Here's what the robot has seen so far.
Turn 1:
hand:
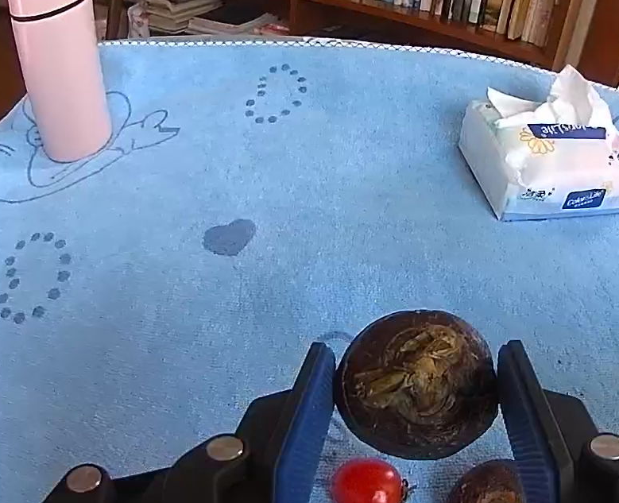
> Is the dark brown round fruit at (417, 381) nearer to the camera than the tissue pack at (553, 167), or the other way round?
The dark brown round fruit is the nearer one.
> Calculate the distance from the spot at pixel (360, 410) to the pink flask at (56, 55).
Approximately 32.1 centimetres.
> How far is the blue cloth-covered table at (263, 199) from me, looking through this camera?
32.3 centimetres or so.
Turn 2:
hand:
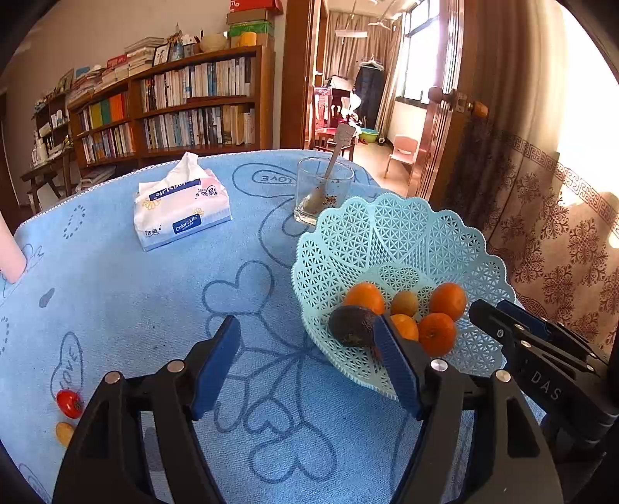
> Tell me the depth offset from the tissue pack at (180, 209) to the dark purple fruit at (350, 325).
-9.1 centimetres.
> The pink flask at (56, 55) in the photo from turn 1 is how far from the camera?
The camera is 29.8 centimetres from the pink flask at (56, 55) in the photo from turn 1.
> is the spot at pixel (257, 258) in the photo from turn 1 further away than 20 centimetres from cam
Yes.
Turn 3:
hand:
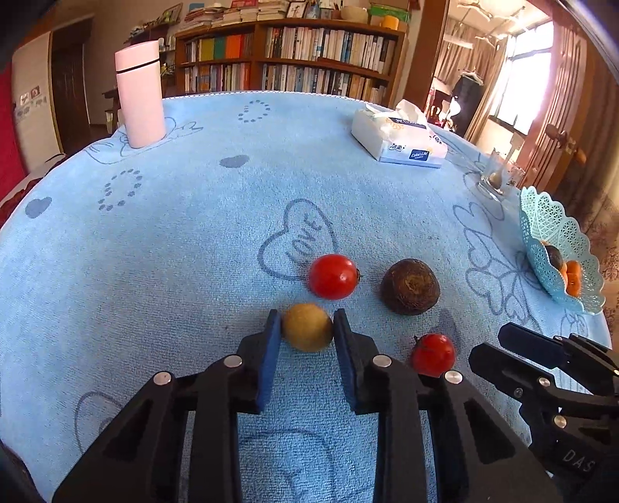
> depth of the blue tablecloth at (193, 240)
It's about 16.0 centimetres away.
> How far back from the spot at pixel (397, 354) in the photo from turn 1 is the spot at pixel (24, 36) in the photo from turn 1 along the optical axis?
Just about 16.6 centimetres.
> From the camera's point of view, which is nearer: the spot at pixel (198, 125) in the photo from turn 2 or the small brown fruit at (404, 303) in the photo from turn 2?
That would be the small brown fruit at (404, 303) in the photo from turn 2.
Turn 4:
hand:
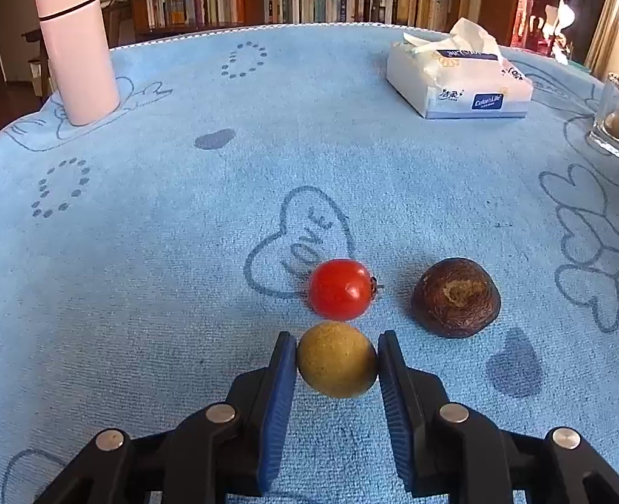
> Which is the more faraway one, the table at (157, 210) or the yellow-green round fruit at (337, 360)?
The farther one is the table.
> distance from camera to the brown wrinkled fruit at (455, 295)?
Looks like 15.7 centimetres.
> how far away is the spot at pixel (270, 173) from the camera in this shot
Its depth is about 24.4 centimetres.
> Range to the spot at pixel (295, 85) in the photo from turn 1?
I'd say 41.1 centimetres.
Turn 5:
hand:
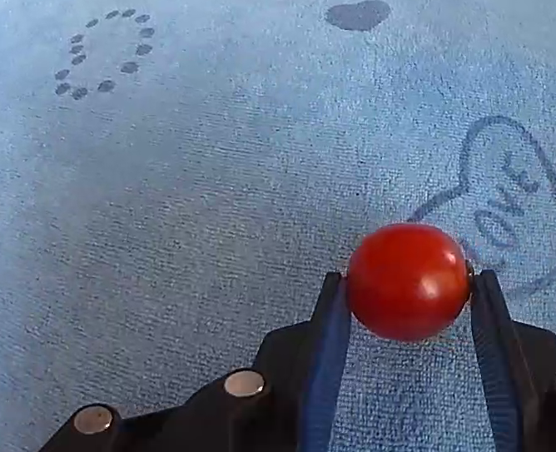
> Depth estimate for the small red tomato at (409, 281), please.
10.7 centimetres, roughly.
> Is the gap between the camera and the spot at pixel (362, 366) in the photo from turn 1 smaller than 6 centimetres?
No.
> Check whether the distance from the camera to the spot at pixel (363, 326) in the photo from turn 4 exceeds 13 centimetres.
Yes.
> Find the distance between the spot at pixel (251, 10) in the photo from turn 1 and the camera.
Roughly 173.5 centimetres from the viewpoint.
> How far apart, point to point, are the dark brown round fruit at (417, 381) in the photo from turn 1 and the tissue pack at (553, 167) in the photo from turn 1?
About 24.4 centimetres.
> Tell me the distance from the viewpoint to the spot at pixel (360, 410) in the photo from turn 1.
I'd say 11.2 centimetres.
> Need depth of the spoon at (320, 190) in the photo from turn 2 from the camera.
Depth: 27.6 centimetres.
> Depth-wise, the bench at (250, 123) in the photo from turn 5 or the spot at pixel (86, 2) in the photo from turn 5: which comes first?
Closer: the bench at (250, 123) in the photo from turn 5
